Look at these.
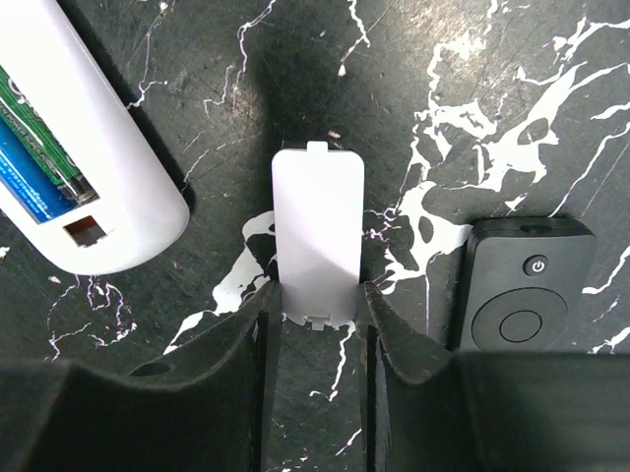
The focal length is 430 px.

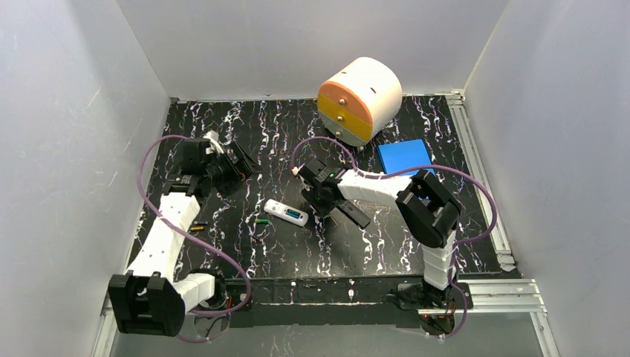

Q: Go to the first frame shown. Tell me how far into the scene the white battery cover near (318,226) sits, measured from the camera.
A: 13cm
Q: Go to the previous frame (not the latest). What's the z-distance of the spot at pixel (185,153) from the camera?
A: 13cm
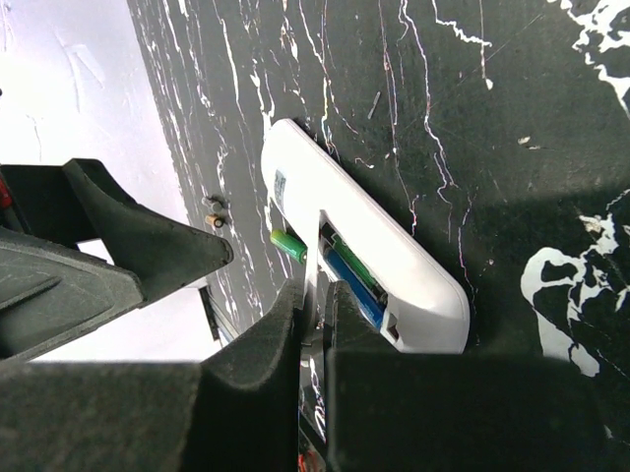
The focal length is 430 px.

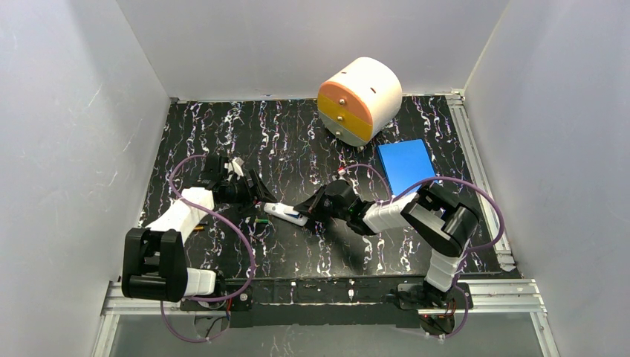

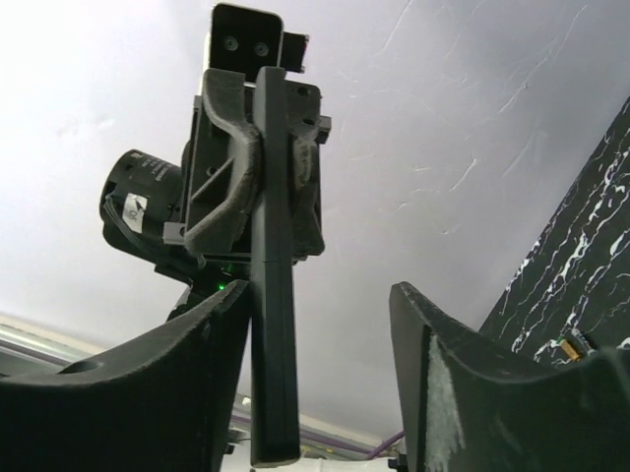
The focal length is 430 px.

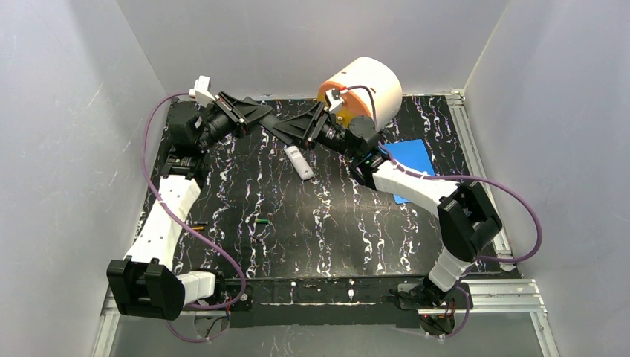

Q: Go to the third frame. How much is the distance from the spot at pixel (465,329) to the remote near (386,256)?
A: 4cm
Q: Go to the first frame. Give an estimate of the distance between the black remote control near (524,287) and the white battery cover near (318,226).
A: 7cm
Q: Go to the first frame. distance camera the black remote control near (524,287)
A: 13cm
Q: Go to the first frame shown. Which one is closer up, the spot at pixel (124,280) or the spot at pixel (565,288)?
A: the spot at pixel (565,288)
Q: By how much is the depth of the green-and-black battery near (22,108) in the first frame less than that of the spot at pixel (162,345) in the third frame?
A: 58cm
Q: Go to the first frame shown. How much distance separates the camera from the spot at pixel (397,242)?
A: 14cm
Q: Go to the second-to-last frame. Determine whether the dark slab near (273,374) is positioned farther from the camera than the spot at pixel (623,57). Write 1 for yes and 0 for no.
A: 0
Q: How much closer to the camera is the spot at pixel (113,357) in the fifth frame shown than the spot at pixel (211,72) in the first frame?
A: 3cm
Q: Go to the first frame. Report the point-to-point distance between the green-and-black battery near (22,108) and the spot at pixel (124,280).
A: 7cm
